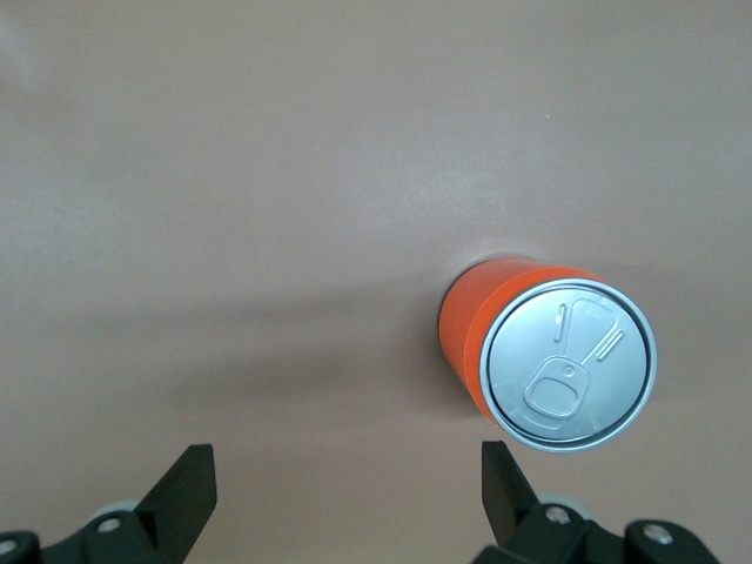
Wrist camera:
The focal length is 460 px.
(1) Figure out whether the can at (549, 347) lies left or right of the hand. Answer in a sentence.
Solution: To center on the can at (549, 347), the arm must translate right.
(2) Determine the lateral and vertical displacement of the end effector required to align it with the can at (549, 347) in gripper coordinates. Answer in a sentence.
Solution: To center the can at (549, 347) on the tool axis, the gripper moves 169 mm to the right and 28 mm down.
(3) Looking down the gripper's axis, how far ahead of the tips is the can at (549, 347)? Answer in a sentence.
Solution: Along where the gripper points, the separation between its tips and the can at (549, 347) is 249 mm.
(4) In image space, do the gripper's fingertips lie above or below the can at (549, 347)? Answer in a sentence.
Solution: The gripper's fingertips appear below the can at (549, 347) in the 2D image.
